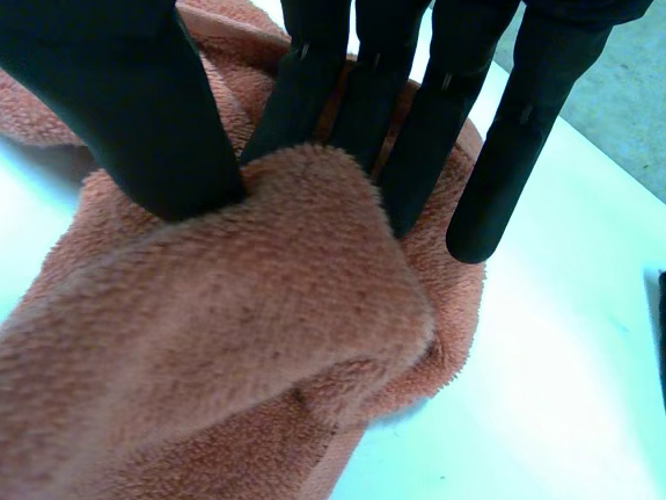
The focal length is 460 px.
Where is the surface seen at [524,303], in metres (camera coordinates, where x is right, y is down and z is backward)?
(0.103, 0.029, -0.247)

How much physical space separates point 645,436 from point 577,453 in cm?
5.5

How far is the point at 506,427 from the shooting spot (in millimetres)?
189

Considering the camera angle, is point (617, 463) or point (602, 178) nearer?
point (617, 463)

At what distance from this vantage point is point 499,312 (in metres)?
0.231

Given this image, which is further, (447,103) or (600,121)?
(600,121)

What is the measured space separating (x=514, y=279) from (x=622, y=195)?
1.070 feet

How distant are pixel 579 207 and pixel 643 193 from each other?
0.243 metres

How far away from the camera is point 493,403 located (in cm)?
19.3

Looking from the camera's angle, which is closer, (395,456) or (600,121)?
(395,456)

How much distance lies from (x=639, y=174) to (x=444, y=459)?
570 mm

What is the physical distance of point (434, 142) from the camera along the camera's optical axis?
0.418 ft

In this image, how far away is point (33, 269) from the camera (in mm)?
144

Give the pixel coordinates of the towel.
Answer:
(261, 316)

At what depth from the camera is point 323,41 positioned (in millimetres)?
128

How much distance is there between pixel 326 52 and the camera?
13.0cm

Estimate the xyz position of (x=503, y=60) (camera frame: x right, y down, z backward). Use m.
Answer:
(0.232, -0.258, -0.626)

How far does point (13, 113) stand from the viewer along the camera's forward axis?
15.0cm
